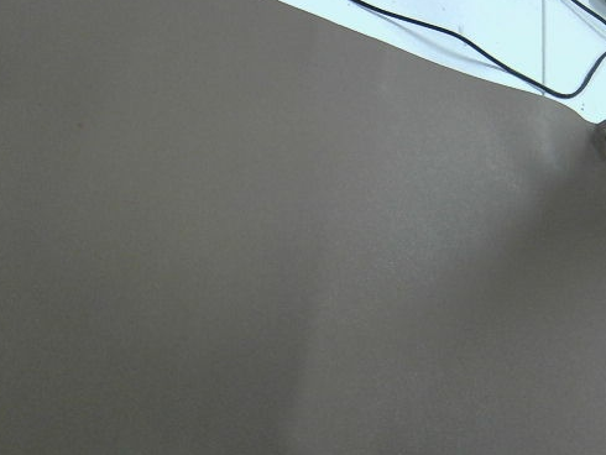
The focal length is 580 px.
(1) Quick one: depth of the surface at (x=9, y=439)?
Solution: 17.6cm
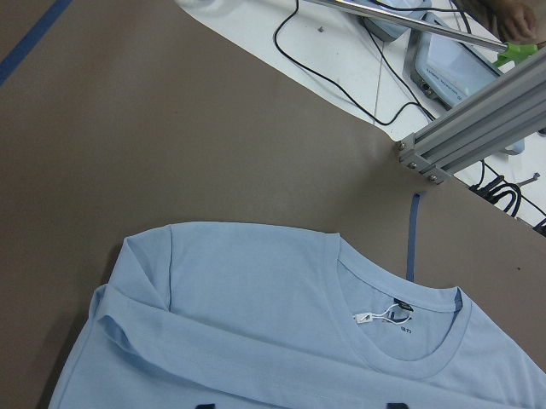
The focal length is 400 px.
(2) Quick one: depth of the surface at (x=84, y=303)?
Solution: 25.9cm
